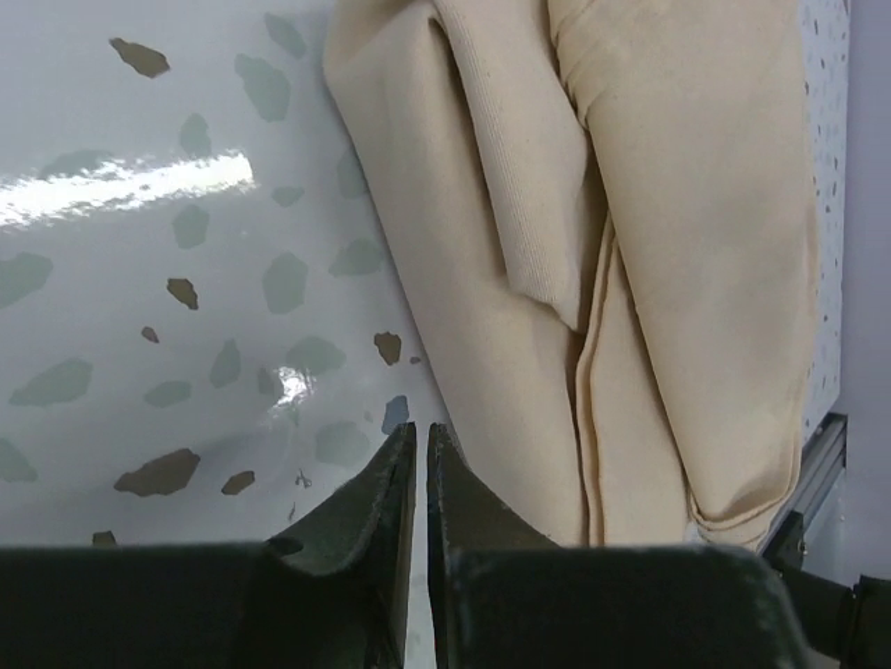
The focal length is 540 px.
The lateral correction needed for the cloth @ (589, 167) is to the right.
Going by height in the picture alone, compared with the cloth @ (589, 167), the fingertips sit lower.
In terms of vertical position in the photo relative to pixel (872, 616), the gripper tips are further up.
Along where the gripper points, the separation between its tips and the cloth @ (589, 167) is 0.090 metres.
